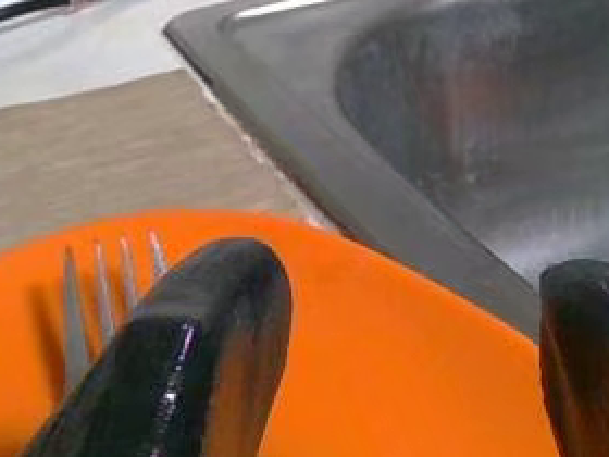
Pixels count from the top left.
3D distance between the surface at (564, 127) and the surface at (366, 59): 15.1cm.
nearer of the surface at (592, 427) and the surface at (55, 190): The surface at (592, 427).
distance from camera to the surface at (590, 203): 50.8cm.
sensor-to-surface at (564, 127) distance: 47.8cm.
